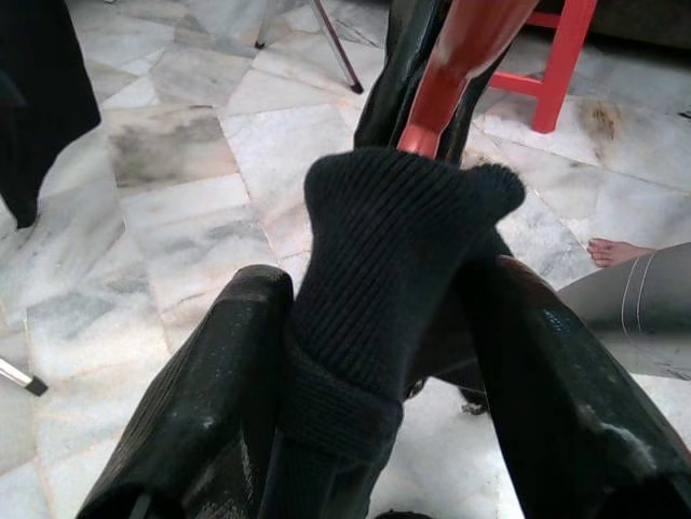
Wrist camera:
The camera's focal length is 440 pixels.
If you measured from the camera, how much farther would the spot at pixel (x=177, y=130) be than the ribbed black garment at (x=383, y=271)? (Unit: metres) Answer in JSON.
=> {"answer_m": 1.088}
What distance is the spot at pixel (x=176, y=136) from the camera at? (Unit: metres) Answer in JSON.
=> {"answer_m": 1.149}
Of the spot at pixel (x=273, y=301) and the spot at pixel (x=226, y=82), which sits deeper in the scene? Answer in JSON.
=> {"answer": "spot at pixel (x=226, y=82)"}
In this image, is the spot at pixel (x=500, y=429) over 0.03 m away from the camera? Answer in JSON.
=> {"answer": true}
Which is at a greater distance from the camera, the spot at pixel (x=450, y=469) or the spot at pixel (x=574, y=37)? Answer in JSON.
=> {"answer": "spot at pixel (x=574, y=37)"}
